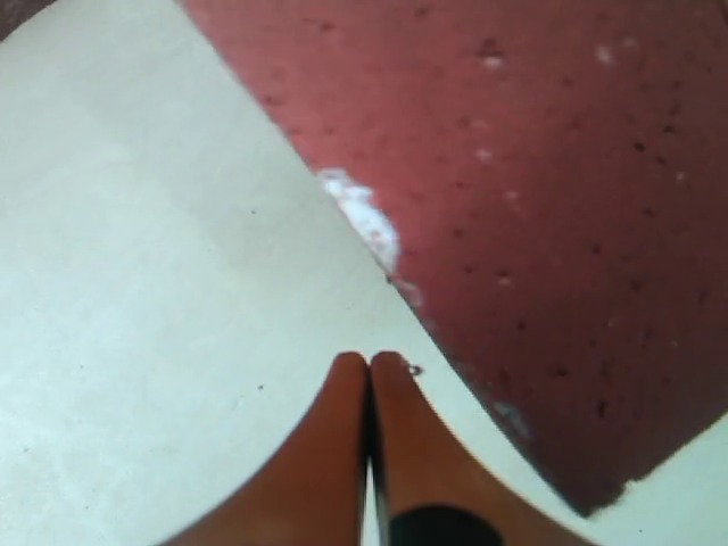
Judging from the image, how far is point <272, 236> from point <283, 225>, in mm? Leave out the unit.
5
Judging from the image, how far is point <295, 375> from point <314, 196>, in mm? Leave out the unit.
59
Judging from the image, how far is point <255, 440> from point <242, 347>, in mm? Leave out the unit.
31
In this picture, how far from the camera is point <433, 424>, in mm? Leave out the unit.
86
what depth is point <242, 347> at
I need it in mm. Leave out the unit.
180
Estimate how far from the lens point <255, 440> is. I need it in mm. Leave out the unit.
183
